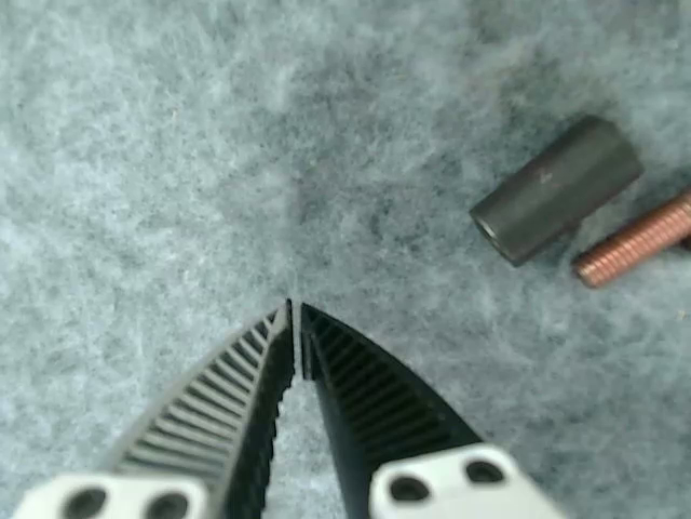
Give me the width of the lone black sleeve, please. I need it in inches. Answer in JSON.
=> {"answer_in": 0.7}
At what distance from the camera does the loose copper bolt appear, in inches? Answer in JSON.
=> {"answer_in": 4.5}
